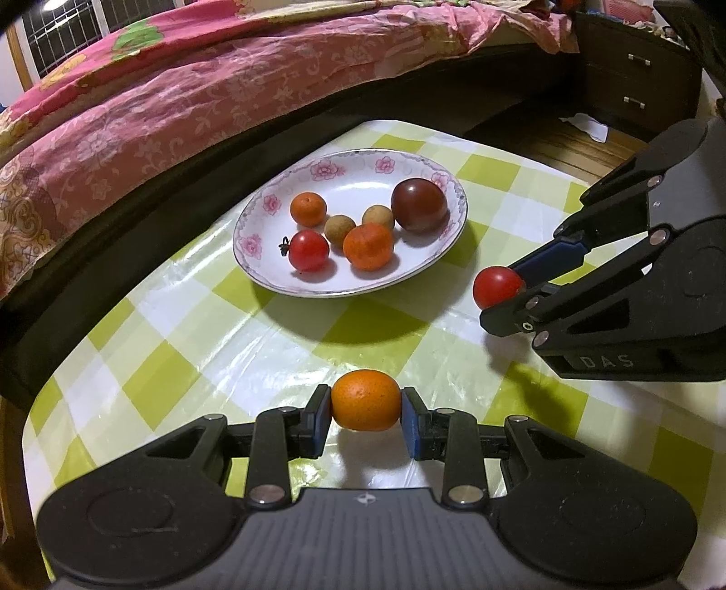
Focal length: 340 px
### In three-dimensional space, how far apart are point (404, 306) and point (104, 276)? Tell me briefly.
Measured in 3D, the distance from point (404, 306) to point (104, 276) is 11.2 inches.

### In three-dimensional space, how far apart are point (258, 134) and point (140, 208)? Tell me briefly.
Measured in 3D, the distance from point (258, 134) to point (140, 208) is 5.9 inches.

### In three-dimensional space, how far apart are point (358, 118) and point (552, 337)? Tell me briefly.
Measured in 3D, the distance from point (358, 118) to point (552, 337) is 15.8 inches.

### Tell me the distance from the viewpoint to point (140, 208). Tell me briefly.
In this image, the depth of point (140, 208) is roughly 10.6 inches.

